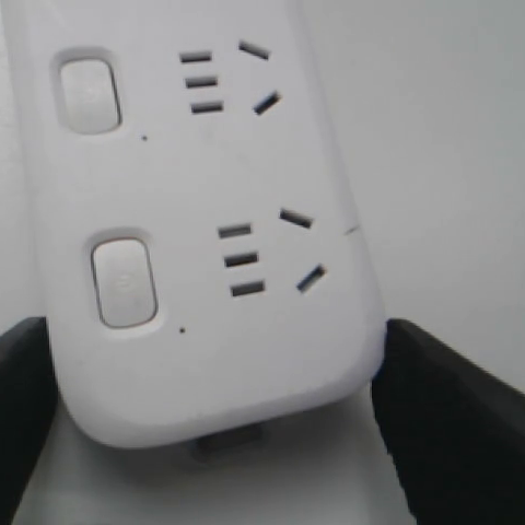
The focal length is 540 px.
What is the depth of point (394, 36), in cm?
16.7
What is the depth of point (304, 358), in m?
0.098
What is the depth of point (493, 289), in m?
0.150
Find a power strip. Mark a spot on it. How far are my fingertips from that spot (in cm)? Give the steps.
Where the fingertips would meet: pixel (220, 381), depth ≈ 12.0 cm
Power strip: pixel (216, 362), depth ≈ 9.5 cm
Ahead = object depth - fingertip depth = 9.5 - 12.0 = -2.5 cm
Right of the fingertips ≈ -0.1 cm
Down from the fingertips ≈ -1.0 cm
Straight-line distance = √(ahead² + right² + down²) = √((-2.5)² + (-0.1)² + (-1.0)²) = 2.7 cm
